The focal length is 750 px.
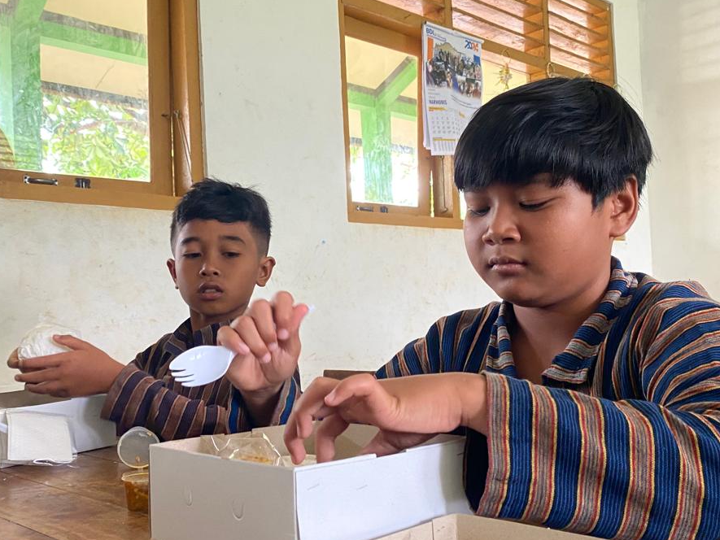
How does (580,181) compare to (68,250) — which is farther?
(68,250)

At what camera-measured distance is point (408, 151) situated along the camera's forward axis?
305 cm

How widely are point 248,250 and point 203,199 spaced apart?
0.46 feet

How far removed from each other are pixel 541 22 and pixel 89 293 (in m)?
2.57

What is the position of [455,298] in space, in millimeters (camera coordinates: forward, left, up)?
(3090, -389, -117)

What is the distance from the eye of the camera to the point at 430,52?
305cm

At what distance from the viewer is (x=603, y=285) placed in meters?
0.91

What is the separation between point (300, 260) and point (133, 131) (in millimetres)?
663

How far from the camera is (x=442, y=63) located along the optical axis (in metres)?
3.11

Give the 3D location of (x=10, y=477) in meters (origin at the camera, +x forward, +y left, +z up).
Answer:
(1.00, 0.49, -0.29)

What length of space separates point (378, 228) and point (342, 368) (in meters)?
0.54

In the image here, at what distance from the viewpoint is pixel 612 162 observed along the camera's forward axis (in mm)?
892

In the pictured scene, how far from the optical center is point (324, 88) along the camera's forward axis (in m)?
2.57

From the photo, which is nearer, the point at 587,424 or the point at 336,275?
the point at 587,424

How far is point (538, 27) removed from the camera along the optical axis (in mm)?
3591

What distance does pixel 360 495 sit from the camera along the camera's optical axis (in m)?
0.54

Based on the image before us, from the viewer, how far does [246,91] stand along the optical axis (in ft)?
7.61

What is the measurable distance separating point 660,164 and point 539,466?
388 cm

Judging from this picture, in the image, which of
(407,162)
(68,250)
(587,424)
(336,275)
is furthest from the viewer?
(407,162)

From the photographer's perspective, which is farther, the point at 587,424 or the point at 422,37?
the point at 422,37

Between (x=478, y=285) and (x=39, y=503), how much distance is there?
2.55 m

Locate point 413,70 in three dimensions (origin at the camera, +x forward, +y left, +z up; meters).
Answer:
(3.10, -0.22, 0.81)

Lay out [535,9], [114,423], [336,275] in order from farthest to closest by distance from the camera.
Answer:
1. [535,9]
2. [336,275]
3. [114,423]
